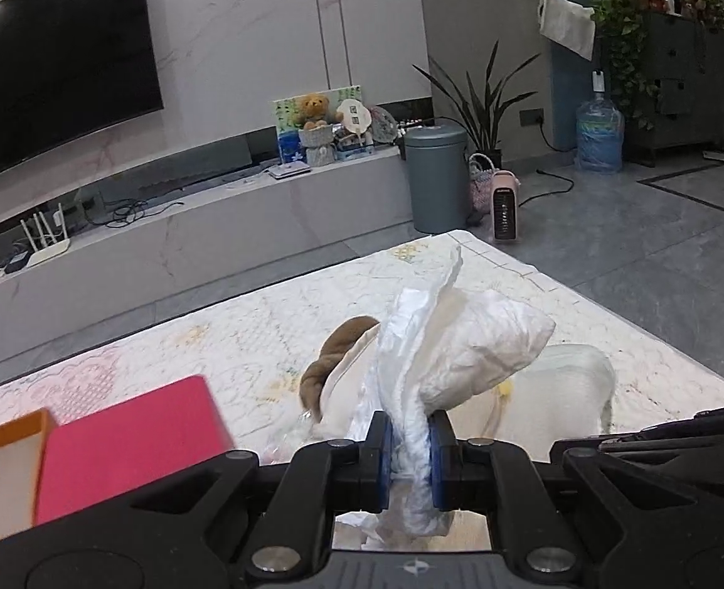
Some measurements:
Please identify which of point (x=644, y=178) and point (x=259, y=221) is nearest the camera.
=> Point (x=259, y=221).
What depth does the camera see point (x=428, y=412) at?
=> ~0.13 meters.
I want to know how far point (x=251, y=16) is from point (x=156, y=69).
=> ~0.42 meters.
How far into the scene is point (x=156, y=69), counting from the camera?
=> ~1.43 meters.
Tell me the distance from the viewpoint to point (x=140, y=38).
=> ~1.36 meters.
how far away is point (x=644, y=178) from point (x=428, y=412)
=> ~2.52 meters.
Does point (x=251, y=16) fall at a range of less than 1 meter from the camera? Answer yes or no.
=> No.
